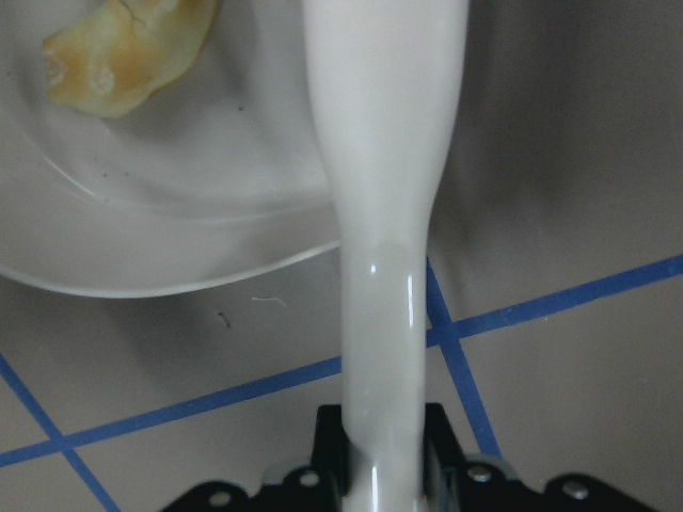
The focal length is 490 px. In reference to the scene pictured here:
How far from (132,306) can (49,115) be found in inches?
3.77

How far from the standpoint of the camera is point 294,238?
18.9 centimetres

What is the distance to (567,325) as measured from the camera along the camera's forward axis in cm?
22.8

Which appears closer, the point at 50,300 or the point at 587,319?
the point at 587,319

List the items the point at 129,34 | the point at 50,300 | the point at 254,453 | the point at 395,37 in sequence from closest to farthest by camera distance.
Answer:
the point at 395,37 → the point at 129,34 → the point at 50,300 → the point at 254,453

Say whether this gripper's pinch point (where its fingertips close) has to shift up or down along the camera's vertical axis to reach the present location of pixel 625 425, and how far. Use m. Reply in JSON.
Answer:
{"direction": "down", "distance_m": 0.026}

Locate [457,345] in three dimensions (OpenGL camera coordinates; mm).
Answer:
(53, -45, -238)

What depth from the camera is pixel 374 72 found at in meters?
0.110

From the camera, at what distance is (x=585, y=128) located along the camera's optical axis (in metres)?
0.194

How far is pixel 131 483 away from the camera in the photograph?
0.298m

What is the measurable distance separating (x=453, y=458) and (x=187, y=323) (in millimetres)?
166

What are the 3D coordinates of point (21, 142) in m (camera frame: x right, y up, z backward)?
(-0.142, 0.048, -0.214)

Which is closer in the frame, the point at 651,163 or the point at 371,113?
the point at 371,113

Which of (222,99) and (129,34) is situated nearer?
(129,34)

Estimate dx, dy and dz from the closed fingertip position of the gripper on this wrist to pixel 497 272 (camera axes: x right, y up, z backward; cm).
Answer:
(5.6, 5.1, -6.2)

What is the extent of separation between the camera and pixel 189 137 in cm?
21.0

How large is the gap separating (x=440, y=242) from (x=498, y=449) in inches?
4.82

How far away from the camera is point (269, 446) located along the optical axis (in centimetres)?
27.5

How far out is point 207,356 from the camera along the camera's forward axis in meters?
0.256

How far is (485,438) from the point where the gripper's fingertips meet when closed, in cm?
12.2

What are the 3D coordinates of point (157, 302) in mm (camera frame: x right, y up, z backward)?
(-95, -25, -246)

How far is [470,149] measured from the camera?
0.662ft

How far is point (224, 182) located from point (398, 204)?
122 millimetres

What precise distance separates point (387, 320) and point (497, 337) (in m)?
0.131

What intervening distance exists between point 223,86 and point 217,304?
0.338 feet

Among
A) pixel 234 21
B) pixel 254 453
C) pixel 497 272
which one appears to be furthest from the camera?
pixel 254 453

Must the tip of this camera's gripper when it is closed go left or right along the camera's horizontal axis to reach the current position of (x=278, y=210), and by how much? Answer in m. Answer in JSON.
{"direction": "left", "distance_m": 0.042}
